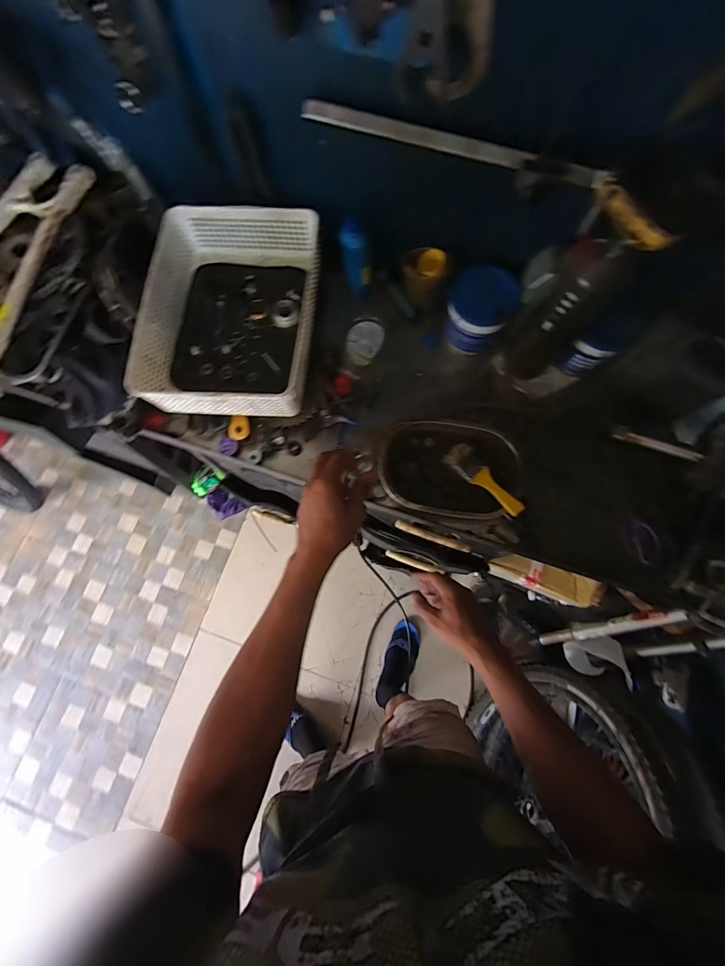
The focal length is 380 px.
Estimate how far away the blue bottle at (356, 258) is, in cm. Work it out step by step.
Edge pixels: (349, 220), (361, 296)
Physical size: about 12.8 cm
Apparent size = sqrt((361 - 349)^2 + (296 - 220)^2) = 77 px
Distance = focal length * physical size / apparent size = 380 * 12.8 / 77 = 63.2 cm
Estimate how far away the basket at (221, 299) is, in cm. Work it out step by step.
Edge pixels: (221, 207), (221, 415)
Physical size: about 33.7 cm
Apparent size = 415 - 207 = 208 px
Distance = focal length * physical size / apparent size = 380 * 33.7 / 208 = 61.6 cm
